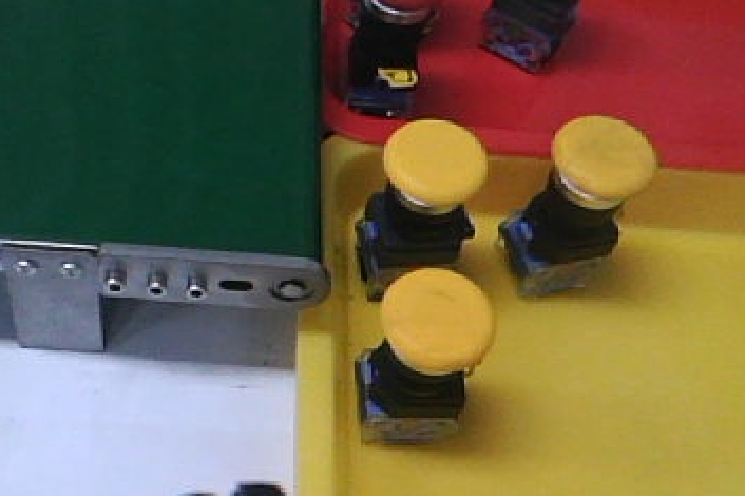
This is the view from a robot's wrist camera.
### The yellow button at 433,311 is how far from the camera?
around 33.9 cm

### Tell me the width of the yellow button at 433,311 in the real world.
around 3.6 cm

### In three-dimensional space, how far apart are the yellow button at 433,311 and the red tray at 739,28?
around 30.3 cm

